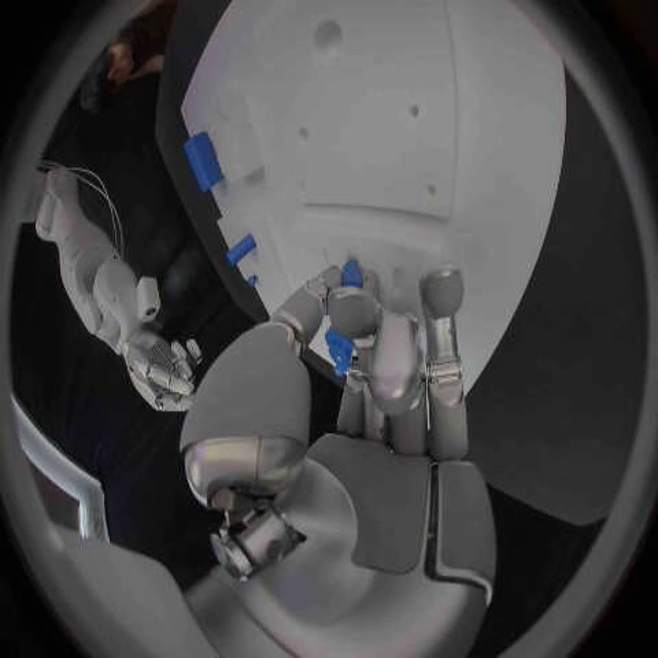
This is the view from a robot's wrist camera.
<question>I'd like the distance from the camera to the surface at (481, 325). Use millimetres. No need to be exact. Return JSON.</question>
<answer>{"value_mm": 105}</answer>
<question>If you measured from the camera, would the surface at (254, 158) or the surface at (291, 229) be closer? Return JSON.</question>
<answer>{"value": "surface at (254, 158)"}</answer>
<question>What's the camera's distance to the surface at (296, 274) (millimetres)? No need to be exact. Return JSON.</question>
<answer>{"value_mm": 217}</answer>
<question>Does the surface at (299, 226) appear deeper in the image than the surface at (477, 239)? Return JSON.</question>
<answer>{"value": true}</answer>
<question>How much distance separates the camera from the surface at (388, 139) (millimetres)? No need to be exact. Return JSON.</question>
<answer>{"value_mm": 72}</answer>
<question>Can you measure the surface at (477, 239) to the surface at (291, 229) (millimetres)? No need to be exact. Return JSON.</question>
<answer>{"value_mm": 157}</answer>
